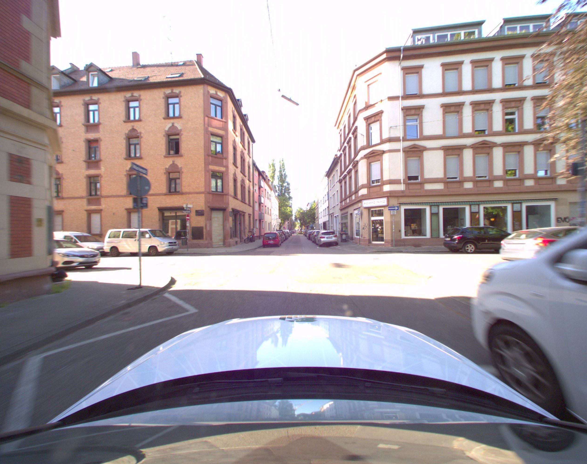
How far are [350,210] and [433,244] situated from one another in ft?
29.1

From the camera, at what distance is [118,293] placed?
5.85m

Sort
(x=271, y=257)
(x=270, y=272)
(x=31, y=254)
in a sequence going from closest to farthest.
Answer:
1. (x=31, y=254)
2. (x=270, y=272)
3. (x=271, y=257)

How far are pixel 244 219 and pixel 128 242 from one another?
13165 millimetres

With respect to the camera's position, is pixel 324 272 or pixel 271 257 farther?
pixel 271 257

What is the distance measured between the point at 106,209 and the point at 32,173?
60.7 ft

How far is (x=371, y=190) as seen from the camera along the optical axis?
61.5 ft

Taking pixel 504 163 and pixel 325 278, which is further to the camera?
pixel 504 163

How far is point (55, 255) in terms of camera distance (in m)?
5.90

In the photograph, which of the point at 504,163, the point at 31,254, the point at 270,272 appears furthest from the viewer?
the point at 504,163

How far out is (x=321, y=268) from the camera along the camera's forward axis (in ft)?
28.7

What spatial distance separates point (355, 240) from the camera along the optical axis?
22.1 meters

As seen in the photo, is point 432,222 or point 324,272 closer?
point 324,272

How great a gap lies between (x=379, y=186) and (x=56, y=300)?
61.2ft

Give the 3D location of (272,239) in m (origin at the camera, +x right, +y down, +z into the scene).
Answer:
(-1.98, 0.70, 21.64)

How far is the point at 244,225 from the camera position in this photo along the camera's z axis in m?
27.4

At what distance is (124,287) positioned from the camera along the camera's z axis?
6.48 m

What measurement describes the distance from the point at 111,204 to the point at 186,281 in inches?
734

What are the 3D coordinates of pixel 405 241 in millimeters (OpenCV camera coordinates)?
(8710, 754, 17499)

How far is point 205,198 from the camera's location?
19.4m

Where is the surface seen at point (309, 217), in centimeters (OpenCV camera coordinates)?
(564, -489, 7664)

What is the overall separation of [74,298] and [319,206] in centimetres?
5547

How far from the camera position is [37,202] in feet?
18.0
